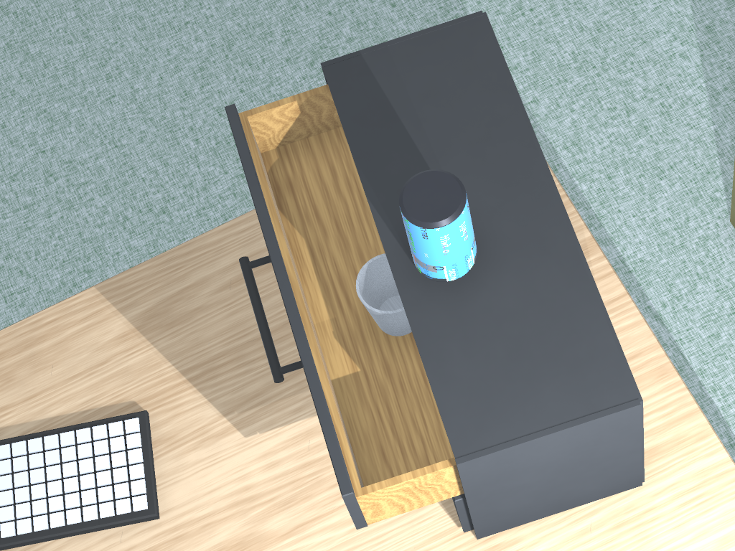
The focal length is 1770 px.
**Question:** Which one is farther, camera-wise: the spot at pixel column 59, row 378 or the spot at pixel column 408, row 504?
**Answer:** The spot at pixel column 59, row 378.

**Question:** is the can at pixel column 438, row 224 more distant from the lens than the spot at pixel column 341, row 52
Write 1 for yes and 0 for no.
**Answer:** 0

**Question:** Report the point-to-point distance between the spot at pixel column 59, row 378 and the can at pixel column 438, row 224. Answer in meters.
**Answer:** 0.59 m.

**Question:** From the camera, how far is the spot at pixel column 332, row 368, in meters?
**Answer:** 1.90 m.

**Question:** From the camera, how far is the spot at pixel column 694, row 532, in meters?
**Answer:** 1.88 m.

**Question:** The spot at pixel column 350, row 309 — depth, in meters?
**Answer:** 1.93 m.

